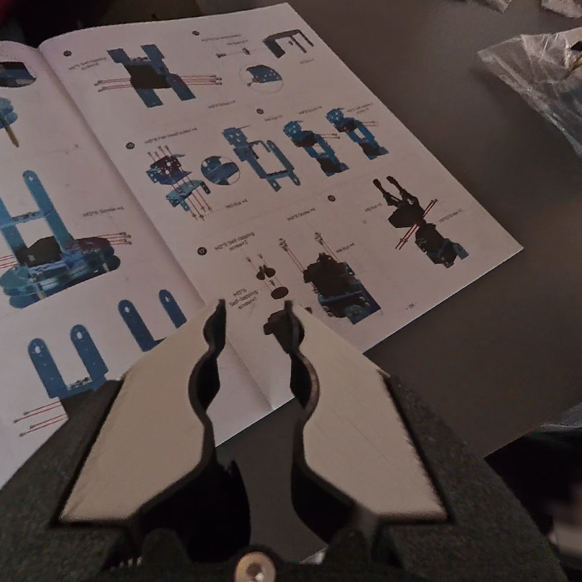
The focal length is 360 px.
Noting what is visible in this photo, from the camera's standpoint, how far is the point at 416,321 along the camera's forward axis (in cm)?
21.7

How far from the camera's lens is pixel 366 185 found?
26.3cm

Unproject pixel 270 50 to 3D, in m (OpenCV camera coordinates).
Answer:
(-0.019, -0.182, 0.312)

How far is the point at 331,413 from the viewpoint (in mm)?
82

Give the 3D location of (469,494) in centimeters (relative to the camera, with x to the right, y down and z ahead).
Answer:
(3.2, 3.8, 6.5)

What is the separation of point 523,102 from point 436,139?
112 mm

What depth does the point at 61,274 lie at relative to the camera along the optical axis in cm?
17.2

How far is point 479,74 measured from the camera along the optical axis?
1.198ft

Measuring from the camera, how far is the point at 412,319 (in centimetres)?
21.6

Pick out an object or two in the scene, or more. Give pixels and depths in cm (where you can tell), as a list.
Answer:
- open instruction booklet [117, 169]: 21.5 cm
- clear plastic bag [577, 131]

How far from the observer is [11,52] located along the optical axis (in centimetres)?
23.9

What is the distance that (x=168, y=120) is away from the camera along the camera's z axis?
0.25 metres
